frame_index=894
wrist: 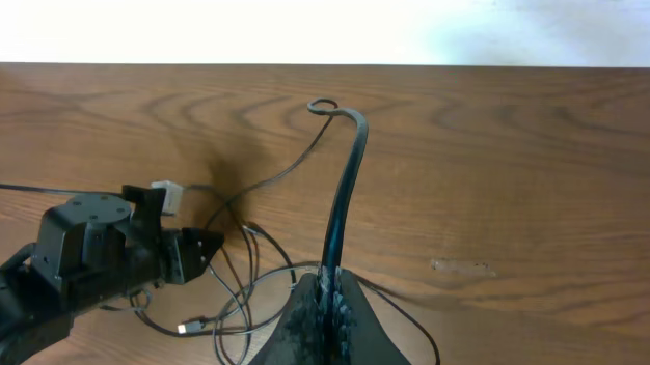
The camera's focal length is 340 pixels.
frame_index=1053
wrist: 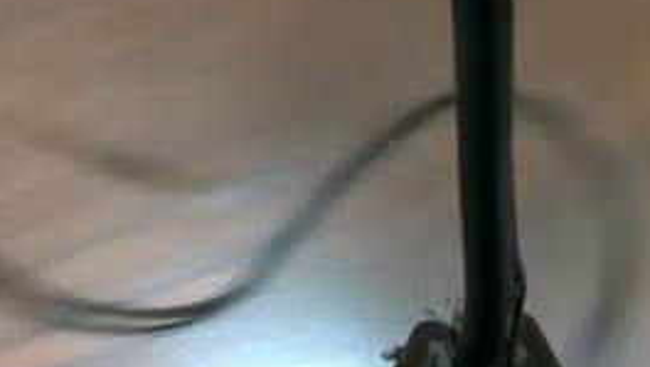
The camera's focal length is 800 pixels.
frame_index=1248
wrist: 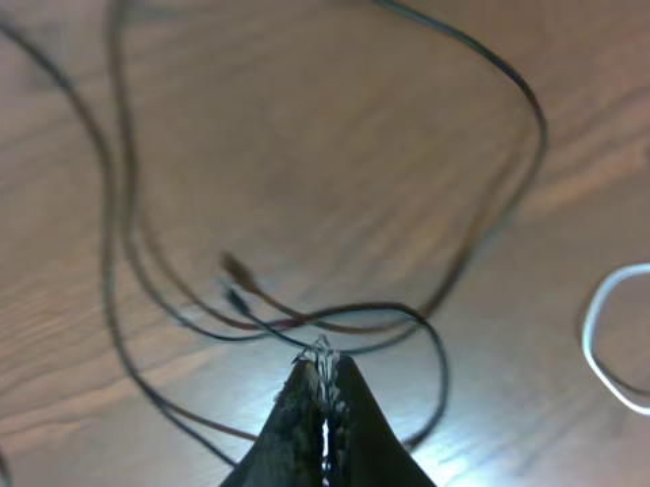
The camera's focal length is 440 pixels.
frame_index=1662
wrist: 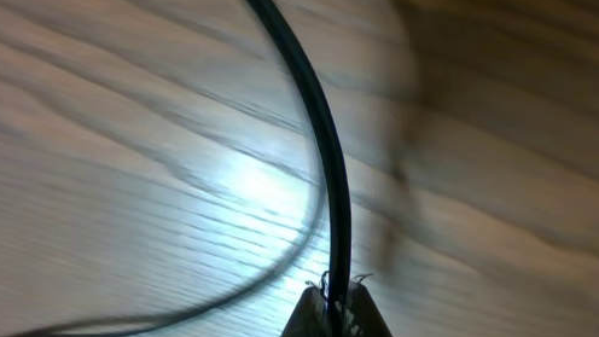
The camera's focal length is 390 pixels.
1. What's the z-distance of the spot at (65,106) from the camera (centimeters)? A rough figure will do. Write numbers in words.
Fourteen centimetres
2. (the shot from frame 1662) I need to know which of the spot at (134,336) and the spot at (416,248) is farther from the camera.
The spot at (134,336)
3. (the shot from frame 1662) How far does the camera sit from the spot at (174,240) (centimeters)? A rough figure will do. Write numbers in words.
Sixteen centimetres
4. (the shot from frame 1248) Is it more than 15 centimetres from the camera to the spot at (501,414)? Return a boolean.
True
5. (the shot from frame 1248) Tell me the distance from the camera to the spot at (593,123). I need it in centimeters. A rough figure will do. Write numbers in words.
Thirty-two centimetres
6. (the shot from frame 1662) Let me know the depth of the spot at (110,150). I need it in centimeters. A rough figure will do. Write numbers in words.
Fifteen centimetres
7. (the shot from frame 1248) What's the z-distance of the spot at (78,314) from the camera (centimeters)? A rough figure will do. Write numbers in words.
Thirty-five centimetres
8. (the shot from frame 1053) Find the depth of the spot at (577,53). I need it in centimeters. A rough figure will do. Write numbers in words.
Thirty-two centimetres
